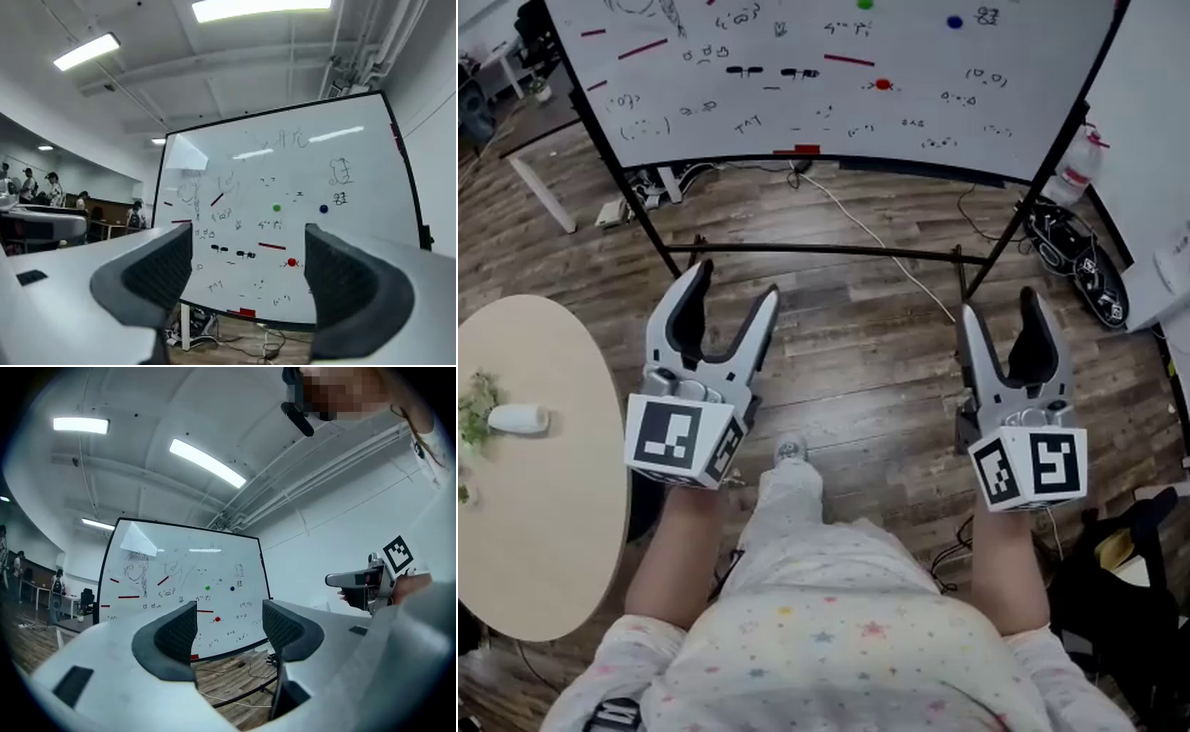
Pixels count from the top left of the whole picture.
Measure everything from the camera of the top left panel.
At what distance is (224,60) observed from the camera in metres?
2.35

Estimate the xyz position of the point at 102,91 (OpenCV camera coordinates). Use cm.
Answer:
(-261.9, -167.1, 302.2)

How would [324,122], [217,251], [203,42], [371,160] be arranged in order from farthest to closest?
[203,42] → [217,251] → [324,122] → [371,160]

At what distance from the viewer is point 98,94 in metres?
3.10

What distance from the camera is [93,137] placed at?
367.3cm

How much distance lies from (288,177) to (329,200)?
18.0 centimetres

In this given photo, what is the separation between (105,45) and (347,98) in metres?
2.38

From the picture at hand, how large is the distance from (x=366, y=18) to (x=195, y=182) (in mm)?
2584

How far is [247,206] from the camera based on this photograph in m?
0.76

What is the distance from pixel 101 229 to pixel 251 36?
16.928 feet

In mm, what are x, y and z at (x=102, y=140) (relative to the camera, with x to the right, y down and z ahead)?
(-3063, -873, 3918)

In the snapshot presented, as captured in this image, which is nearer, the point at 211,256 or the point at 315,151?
the point at 315,151

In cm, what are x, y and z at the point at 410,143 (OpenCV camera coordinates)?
(250.9, -37.4, 175.0)

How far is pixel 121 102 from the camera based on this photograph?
3532mm

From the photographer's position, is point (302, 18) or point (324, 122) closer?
point (324, 122)

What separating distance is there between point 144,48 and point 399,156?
10.862 feet

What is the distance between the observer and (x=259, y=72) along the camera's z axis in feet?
8.18

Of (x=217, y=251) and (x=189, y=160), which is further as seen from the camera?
(x=189, y=160)

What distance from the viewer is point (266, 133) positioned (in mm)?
778

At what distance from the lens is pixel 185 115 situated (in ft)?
12.94

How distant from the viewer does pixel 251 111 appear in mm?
3554

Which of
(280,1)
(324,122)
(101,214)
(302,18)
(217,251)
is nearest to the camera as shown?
(324,122)

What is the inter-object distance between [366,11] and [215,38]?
6.723ft
